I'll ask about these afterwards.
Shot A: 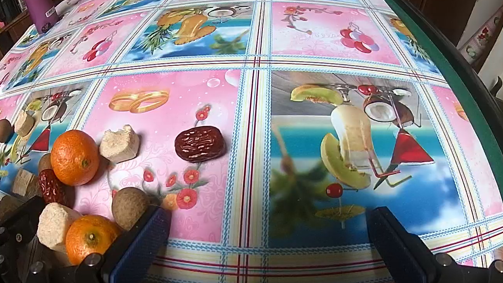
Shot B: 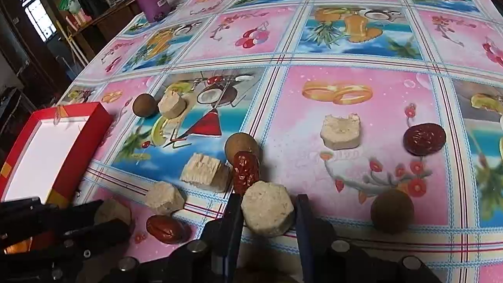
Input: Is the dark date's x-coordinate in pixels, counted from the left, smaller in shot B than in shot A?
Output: no
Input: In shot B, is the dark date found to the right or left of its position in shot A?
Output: right
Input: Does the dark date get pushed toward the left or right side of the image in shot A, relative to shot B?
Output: left
